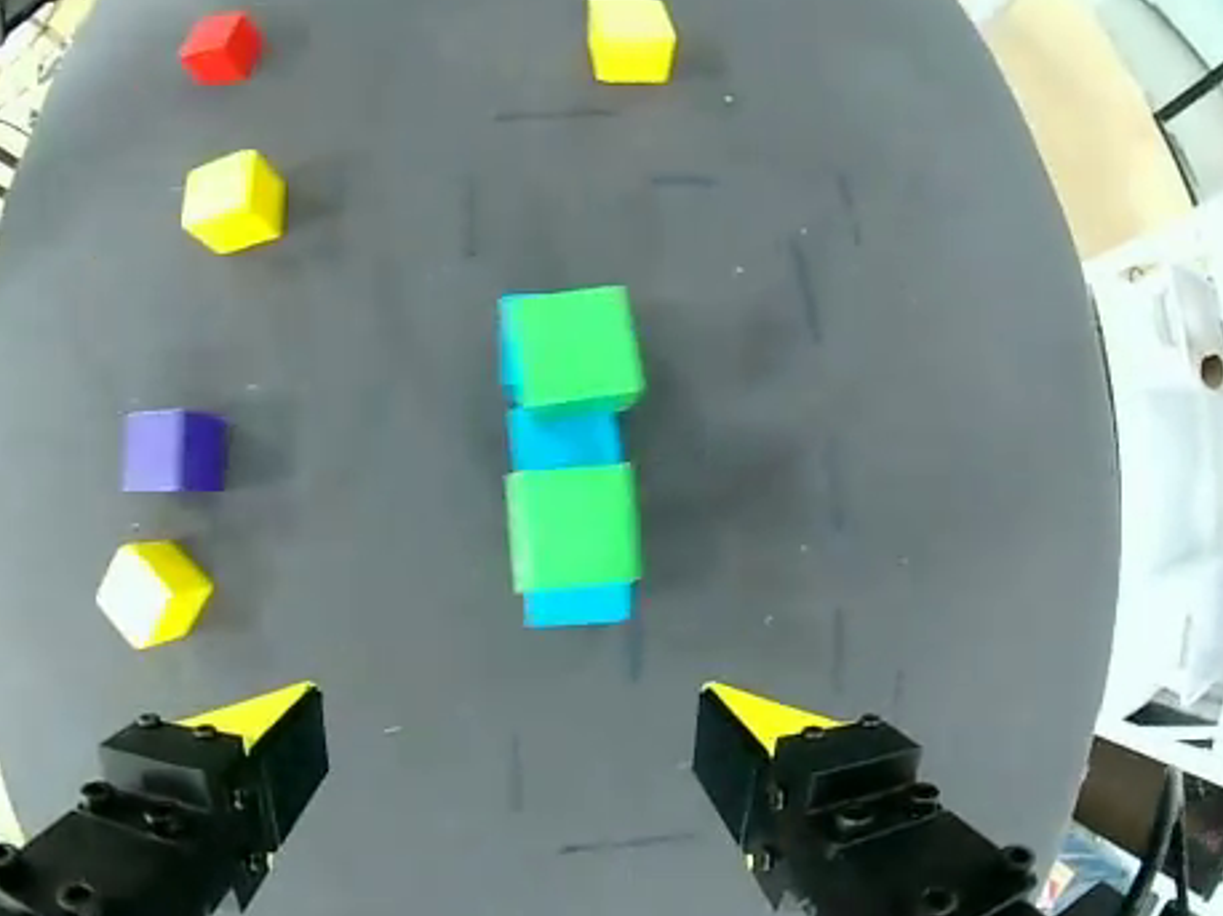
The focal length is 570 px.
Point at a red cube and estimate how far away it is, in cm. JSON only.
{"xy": [212, 65], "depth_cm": 19.2}
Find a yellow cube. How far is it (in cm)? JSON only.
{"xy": [634, 38], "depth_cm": 17.2}
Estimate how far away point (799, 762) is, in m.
0.064
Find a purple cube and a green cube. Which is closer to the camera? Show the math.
Purple cube: at (177, 447), depth ≈ 17.4 cm
Green cube: at (570, 514), depth ≈ 13.8 cm
Comparison: 13.8 < 17.4
Closer: green cube
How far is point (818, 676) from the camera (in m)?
0.189
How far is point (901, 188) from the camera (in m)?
0.189
